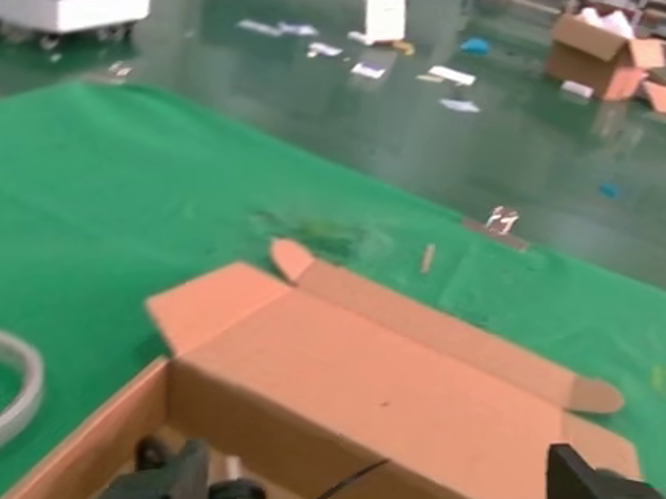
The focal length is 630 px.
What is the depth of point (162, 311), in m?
0.396
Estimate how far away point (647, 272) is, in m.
2.404
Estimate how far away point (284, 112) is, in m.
2.880
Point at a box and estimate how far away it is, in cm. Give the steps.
Pixel: (604, 61)
Opposite edges: (553, 46), (647, 74)
Span in the image = sqrt((647 - 553)^2 + (74 - 46)^2) = 98 px
Actual span ≈ 58.8 cm
Depth = focal length * actual span / span in the image = 630 * 58.8 / 98 = 378.0 cm
